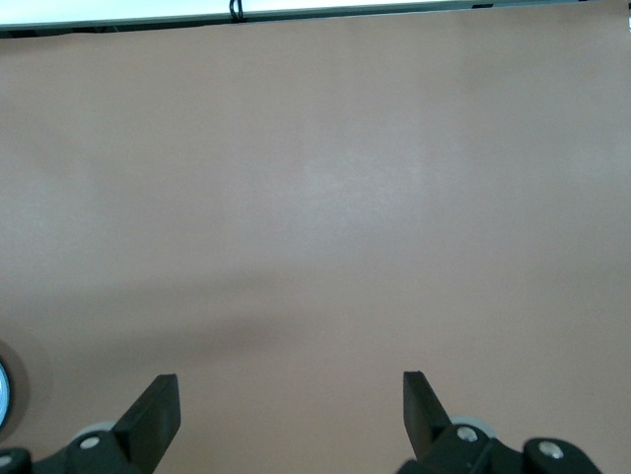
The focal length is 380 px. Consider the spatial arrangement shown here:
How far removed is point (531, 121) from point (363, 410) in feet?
1.888

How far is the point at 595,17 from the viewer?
2.163 ft

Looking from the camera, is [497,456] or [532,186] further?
[532,186]

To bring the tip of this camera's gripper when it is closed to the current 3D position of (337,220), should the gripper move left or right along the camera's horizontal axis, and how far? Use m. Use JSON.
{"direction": "right", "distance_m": 0.044}

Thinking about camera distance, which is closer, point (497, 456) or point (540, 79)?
point (497, 456)

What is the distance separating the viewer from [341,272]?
640 millimetres

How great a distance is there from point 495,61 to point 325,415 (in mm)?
670

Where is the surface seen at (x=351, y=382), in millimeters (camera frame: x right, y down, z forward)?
(57, 244, 646)

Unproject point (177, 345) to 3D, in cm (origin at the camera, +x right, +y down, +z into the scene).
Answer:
(-23.0, 17.5, 62.6)

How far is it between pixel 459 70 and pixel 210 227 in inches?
19.57

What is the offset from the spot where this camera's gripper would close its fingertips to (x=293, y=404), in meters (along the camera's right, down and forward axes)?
(-0.030, 0.219, 0.477)

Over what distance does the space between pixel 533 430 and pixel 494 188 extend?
43.4 cm

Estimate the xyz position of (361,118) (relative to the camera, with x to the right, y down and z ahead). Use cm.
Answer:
(7.3, -20.1, 63.7)

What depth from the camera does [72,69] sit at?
0.605 m

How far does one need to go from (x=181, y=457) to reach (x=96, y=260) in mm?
356

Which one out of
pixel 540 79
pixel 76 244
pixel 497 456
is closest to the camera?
pixel 497 456

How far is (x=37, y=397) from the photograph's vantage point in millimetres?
612

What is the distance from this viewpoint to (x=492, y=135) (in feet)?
2.140

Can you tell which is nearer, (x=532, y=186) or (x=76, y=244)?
(x=76, y=244)

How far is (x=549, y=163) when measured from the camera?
25.98 inches

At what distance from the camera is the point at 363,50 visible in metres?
0.635

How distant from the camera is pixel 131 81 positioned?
2.006 feet

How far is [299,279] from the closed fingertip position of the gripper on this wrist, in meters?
0.473

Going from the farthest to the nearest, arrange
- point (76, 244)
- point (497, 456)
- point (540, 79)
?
point (540, 79) → point (76, 244) → point (497, 456)

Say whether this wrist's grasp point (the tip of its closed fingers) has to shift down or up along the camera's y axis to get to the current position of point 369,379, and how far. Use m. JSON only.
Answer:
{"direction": "down", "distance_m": 0.180}

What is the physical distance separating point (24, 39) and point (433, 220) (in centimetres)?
72.0

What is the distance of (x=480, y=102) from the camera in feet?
2.131
